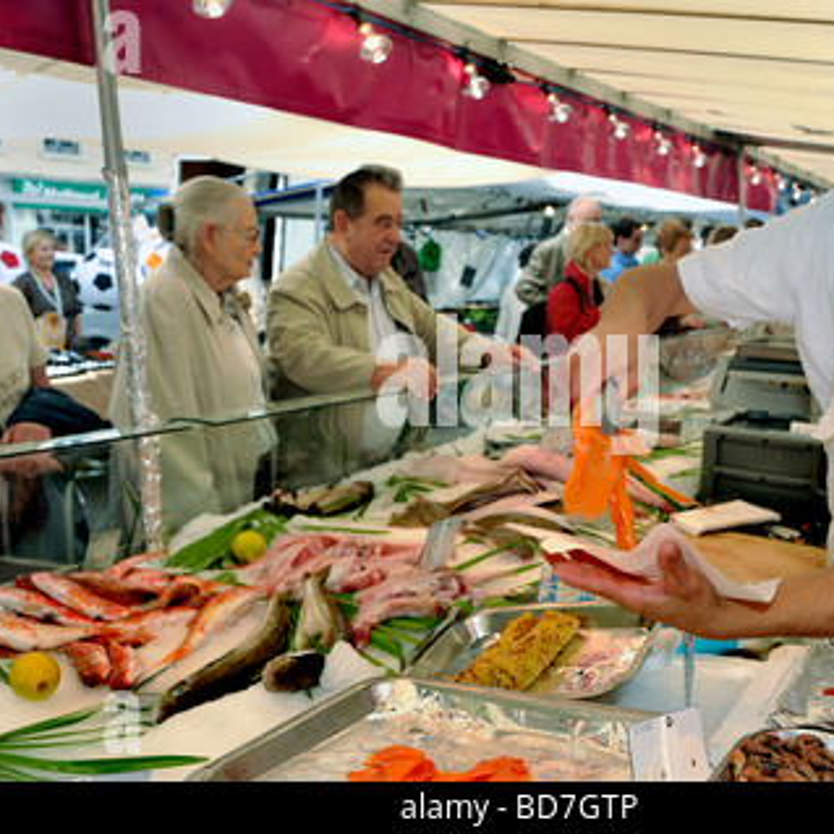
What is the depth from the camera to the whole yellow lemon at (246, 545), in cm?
269.5
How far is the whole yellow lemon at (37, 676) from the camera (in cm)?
188.5
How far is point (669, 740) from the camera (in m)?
1.386
